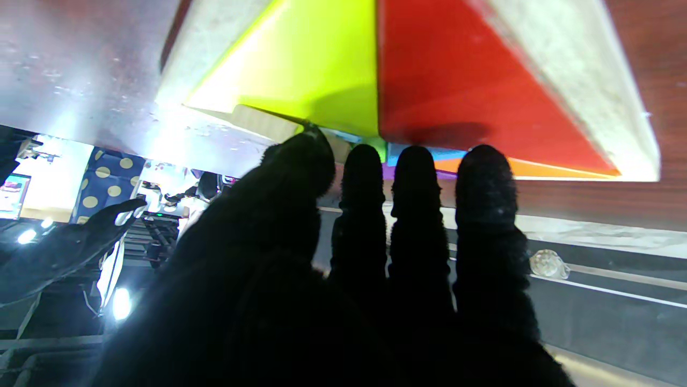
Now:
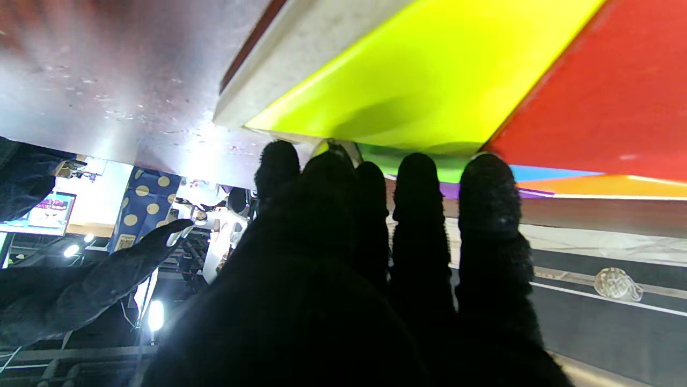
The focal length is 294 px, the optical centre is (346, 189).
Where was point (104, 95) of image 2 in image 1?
[52, 71]
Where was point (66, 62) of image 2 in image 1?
[12, 38]
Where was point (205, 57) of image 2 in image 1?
[140, 41]
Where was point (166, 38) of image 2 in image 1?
[103, 23]
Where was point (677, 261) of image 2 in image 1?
[599, 243]
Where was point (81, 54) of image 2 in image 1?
[27, 31]
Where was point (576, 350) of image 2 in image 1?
hidden
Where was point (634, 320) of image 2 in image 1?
[562, 295]
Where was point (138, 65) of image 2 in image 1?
[81, 44]
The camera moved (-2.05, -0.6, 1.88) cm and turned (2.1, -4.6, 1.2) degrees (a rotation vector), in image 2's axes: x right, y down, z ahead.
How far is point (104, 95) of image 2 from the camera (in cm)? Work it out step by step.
In image 1: (52, 71)
Lens distortion: small
Corrected for the turn = (52, 71) rotated by (-2.1, 4.6, -1.2) degrees = (97, 97)
Shift in x = 97 − 104 = -7 px, too small to triangulate
Estimated depth ≈ 12.6 cm
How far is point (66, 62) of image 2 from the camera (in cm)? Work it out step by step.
In image 1: (12, 38)
Lens distortion: too large to triangulate
Estimated depth ≈ 10.0 cm
